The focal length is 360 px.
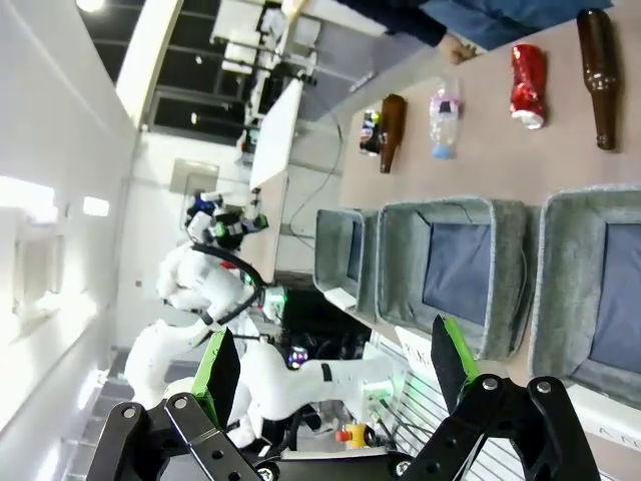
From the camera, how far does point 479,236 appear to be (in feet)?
1.835

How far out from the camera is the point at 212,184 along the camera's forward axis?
18.333ft

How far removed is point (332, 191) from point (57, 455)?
11.514 ft

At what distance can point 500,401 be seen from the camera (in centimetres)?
9.3

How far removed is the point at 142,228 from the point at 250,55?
309.5 centimetres

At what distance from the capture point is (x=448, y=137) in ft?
2.087

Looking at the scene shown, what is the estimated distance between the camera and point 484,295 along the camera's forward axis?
20.92 inches

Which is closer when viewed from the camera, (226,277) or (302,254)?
(226,277)

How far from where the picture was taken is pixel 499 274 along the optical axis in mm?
414

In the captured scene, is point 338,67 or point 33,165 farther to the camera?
point 338,67

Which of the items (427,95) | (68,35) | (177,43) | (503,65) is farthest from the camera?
(177,43)

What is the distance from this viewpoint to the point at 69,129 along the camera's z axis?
273.5 centimetres

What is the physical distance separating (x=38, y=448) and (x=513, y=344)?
3.468m

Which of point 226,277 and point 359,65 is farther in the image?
point 359,65

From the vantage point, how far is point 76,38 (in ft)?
7.639

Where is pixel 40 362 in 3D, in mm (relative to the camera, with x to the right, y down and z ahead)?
(-2407, 976, 2383)

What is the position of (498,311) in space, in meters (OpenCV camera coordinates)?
(0.225, 0.079, 0.422)

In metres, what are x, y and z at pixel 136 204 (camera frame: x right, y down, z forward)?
(-2.882, -0.686, 5.231)

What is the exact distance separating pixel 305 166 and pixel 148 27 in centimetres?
405.6

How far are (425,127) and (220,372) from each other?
2.434 ft

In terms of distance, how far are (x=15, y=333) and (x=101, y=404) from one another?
204.0cm

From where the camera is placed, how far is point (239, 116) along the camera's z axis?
550.2 cm

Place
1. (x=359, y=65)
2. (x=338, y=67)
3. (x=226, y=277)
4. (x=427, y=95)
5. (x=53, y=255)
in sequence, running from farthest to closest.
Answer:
1. (x=338, y=67)
2. (x=359, y=65)
3. (x=53, y=255)
4. (x=226, y=277)
5. (x=427, y=95)
